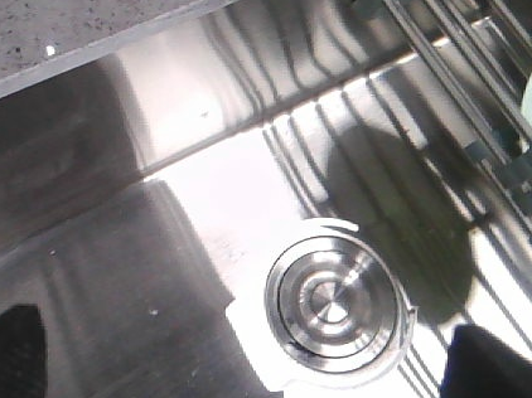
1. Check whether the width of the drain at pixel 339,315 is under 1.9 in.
No
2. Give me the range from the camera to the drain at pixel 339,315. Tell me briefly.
19.5 in.
